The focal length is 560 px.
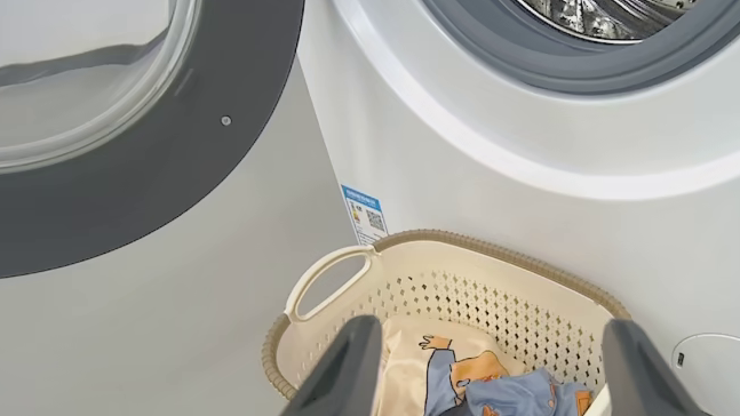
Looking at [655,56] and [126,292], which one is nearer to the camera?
[655,56]

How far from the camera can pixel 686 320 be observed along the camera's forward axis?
0.41m

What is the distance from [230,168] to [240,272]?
0.33m

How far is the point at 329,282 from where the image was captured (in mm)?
562

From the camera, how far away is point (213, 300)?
0.77 meters

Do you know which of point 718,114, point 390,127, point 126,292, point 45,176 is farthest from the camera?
point 126,292

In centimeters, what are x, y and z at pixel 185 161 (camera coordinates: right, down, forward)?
(-14.4, -3.6, 48.7)

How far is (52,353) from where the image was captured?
2.455 feet

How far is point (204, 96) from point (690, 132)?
0.36 m

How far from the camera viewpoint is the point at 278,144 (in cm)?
109.5

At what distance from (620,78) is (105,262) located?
0.77 m

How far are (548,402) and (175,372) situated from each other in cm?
43.5

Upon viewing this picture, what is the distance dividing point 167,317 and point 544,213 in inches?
20.18

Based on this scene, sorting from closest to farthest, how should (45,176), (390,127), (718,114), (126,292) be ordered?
(718,114)
(45,176)
(390,127)
(126,292)

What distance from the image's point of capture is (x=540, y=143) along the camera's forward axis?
452 mm

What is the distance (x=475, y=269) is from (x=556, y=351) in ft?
0.37

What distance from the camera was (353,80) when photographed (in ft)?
1.84

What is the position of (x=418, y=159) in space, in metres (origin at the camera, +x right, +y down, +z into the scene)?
(0.047, -0.047, 0.557)

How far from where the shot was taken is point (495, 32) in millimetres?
433

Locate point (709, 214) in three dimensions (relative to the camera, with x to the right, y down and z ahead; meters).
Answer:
(0.228, 0.003, 0.350)

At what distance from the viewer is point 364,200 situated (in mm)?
677

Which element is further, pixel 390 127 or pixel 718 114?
pixel 390 127

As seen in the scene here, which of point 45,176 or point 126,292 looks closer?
point 45,176
